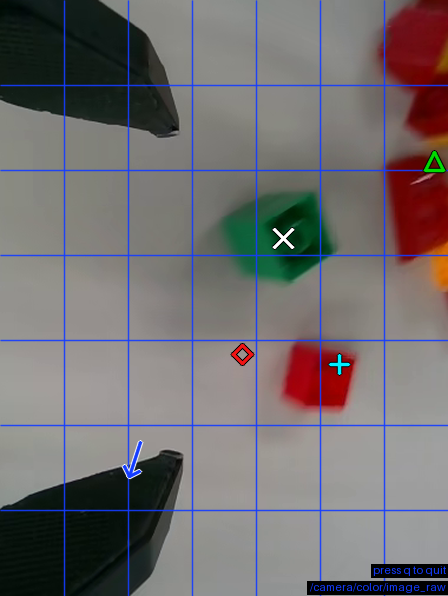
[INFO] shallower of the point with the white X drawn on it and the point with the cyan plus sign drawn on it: point with the white X drawn on it
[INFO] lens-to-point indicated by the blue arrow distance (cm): 10
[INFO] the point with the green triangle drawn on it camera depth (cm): 27
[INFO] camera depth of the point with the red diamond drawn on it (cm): 25
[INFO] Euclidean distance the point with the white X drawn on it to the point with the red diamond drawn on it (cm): 7
